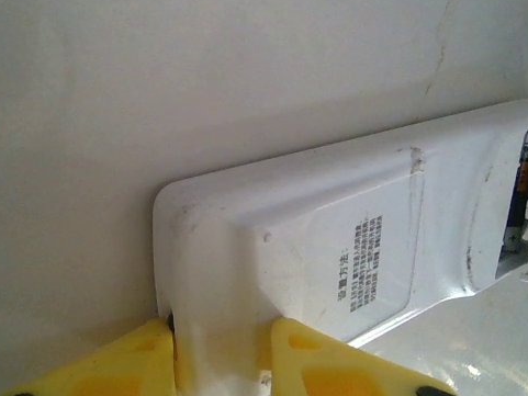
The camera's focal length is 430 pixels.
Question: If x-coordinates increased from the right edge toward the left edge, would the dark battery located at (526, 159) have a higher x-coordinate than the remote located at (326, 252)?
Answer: no

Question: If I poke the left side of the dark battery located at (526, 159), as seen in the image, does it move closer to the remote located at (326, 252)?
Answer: no

